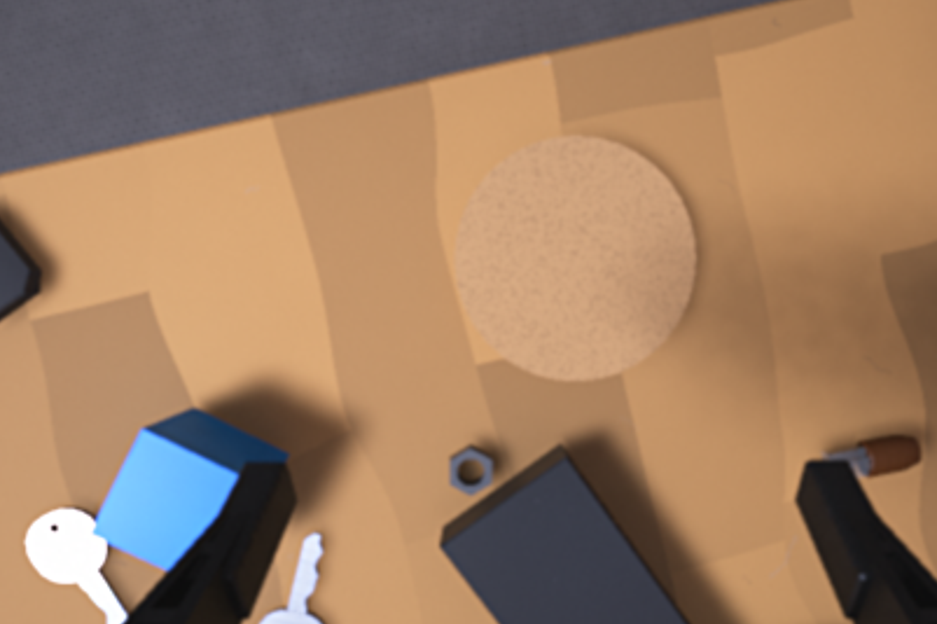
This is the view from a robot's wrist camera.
> Gripper pointing at the coaster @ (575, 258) with under 10 millimetres of offset from its axis? True or false?
false
> Operator check: the box @ (580, 604) left or right of TCP?
right
> Looking at this frame, how far are the fingertips from the key @ (295, 622)? (Unit: millimetres)
185 millimetres
